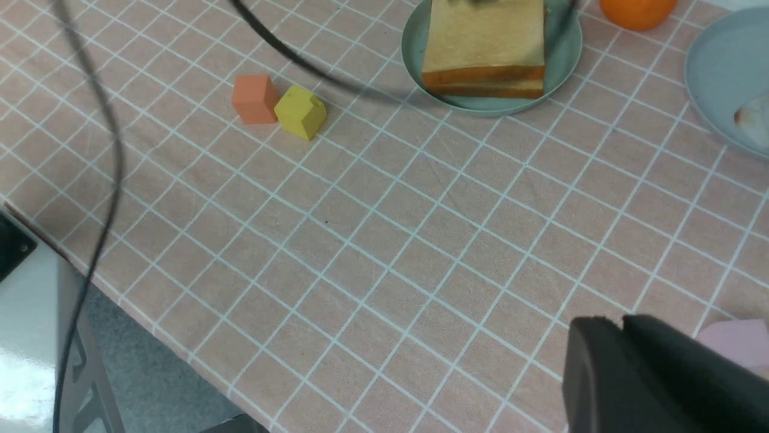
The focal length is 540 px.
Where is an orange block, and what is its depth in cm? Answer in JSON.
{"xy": [255, 94], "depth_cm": 55.6}
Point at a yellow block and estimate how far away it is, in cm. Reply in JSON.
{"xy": [300, 110], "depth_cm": 54.2}
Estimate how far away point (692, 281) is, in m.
0.458
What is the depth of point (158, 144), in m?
0.588
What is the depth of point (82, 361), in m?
0.564
